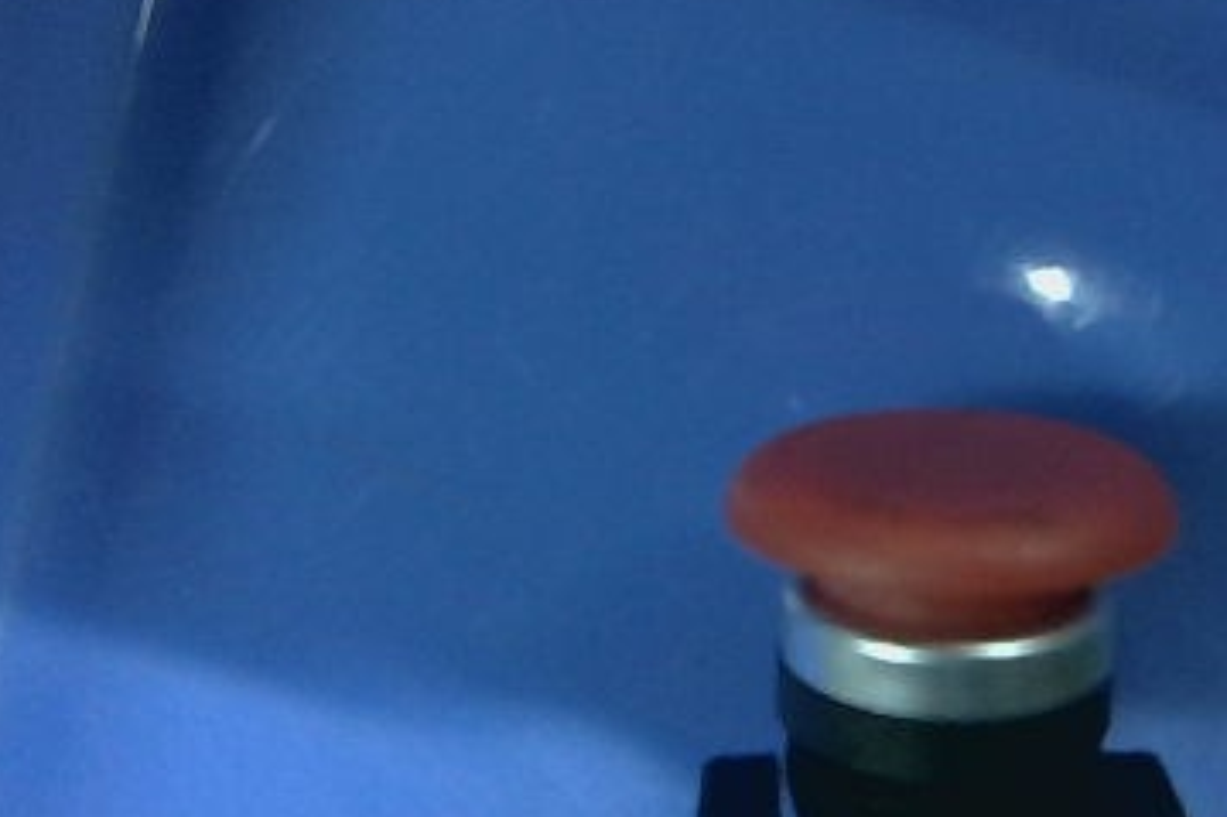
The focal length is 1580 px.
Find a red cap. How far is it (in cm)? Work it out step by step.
Position in the image: (938, 524)
Edge pixels: (729, 526), (1174, 526)
Apparent size = 1174 − 729 = 445 px
Actual size ≈ 3.7 cm
Distance = focal length × actual size / apparent size = 1580 × 3.7 / 445 = 13.1 cm
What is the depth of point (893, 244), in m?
0.165
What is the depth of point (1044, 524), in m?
0.128
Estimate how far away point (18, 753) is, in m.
0.175
